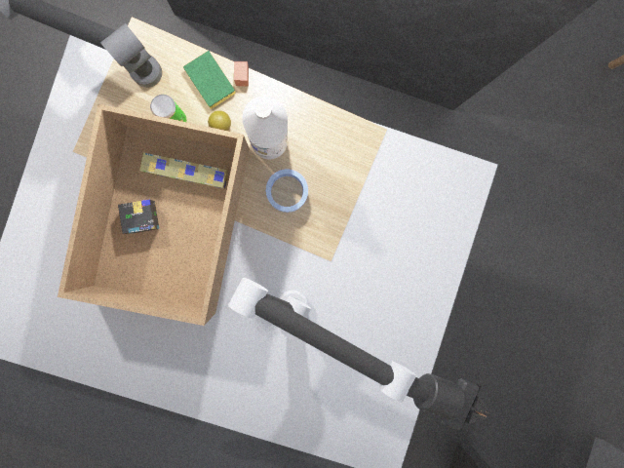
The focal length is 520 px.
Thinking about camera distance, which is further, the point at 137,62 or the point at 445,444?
the point at 445,444

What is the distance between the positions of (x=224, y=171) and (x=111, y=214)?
289 mm

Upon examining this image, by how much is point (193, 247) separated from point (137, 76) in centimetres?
41.1

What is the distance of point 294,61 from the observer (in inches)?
75.66

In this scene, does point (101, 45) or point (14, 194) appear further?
point (14, 194)

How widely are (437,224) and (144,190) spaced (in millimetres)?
702

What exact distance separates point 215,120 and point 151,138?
0.553 feet

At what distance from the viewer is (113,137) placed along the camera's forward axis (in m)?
1.150

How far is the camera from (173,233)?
1227 millimetres

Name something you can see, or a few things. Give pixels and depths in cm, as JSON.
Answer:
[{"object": "sponge", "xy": [210, 79], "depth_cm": 120.8}, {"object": "ball", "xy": [219, 120], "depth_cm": 118.3}, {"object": "box", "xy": [138, 216], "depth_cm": 117.4}, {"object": "bottle", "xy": [266, 127], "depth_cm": 97.3}]

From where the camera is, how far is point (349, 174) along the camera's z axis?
4.101 feet

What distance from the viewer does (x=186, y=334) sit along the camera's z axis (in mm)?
1231

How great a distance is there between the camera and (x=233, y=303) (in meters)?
0.974

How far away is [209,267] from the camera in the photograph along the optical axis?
123.0cm

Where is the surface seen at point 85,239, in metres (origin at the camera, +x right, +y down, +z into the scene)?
(-0.482, 0.011, 1.107)

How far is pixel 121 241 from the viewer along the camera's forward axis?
1.221m

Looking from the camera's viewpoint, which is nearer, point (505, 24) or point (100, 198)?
point (100, 198)

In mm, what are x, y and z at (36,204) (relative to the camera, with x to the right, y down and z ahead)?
(-644, -70, 1217)
